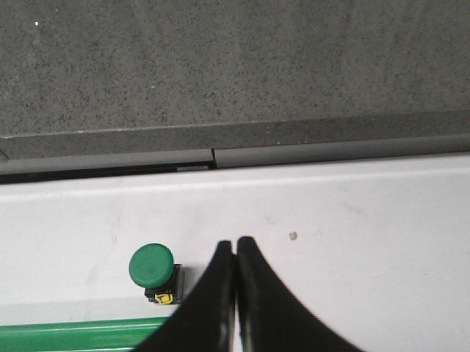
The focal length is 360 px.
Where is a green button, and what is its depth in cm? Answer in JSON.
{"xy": [150, 265], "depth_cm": 30.7}
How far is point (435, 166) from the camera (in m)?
0.434
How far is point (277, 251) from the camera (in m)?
0.390
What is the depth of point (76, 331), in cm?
32.8
